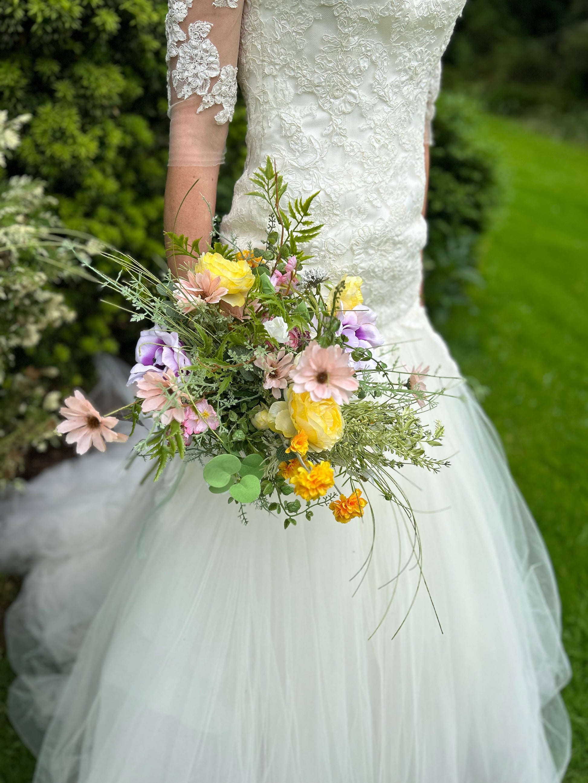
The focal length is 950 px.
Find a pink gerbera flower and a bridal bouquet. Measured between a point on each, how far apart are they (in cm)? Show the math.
Pink gerbera flower: at (87, 425), depth ≈ 122.9 cm
Bridal bouquet: at (265, 374), depth ≈ 123.0 cm
Difference in the image plane ≈ 23.9 cm
Depth difference = 123.0 − 122.9 = 0.1 cm
Straight-line distance = √(difference in the image plane² + depth difference²) = √(23.9² + 0.1²) = 23.9 cm
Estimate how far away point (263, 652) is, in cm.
150.3
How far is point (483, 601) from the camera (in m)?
1.653
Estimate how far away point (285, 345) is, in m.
1.226
